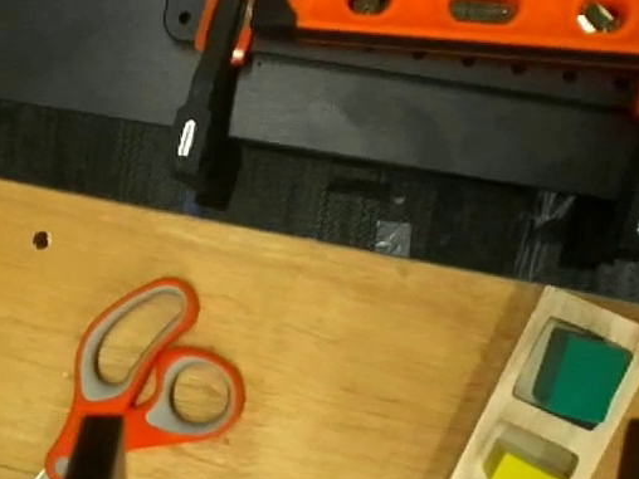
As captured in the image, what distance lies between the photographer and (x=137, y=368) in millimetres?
433

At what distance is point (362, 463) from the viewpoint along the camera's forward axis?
43.9 cm

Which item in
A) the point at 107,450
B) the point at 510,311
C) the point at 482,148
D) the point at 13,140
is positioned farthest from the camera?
the point at 13,140

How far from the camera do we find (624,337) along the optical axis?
42.2 centimetres

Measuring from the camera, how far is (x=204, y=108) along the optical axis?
0.516m

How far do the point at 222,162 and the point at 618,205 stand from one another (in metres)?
0.217

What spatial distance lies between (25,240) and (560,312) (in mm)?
255

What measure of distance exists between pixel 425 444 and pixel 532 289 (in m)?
0.086

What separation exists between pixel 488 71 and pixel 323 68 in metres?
0.087

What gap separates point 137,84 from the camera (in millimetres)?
558

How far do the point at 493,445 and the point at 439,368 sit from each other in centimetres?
4.2

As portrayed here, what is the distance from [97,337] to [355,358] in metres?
0.124

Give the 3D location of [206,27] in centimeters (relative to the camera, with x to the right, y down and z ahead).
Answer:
(-6.5, -12.1, 53.7)

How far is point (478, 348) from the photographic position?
435mm

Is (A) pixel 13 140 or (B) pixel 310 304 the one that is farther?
(A) pixel 13 140

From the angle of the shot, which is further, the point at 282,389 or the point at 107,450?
the point at 282,389

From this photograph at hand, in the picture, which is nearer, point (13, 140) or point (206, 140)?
point (206, 140)

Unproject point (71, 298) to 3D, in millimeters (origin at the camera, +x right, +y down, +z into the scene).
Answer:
(-123, 29, 446)

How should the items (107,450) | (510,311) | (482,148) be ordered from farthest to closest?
(482,148)
(510,311)
(107,450)

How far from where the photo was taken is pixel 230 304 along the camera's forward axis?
0.441 metres

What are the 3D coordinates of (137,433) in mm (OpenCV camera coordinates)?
(-88, 94, 435)

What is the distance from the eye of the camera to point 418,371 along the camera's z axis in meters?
0.436

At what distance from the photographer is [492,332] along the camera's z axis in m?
0.434
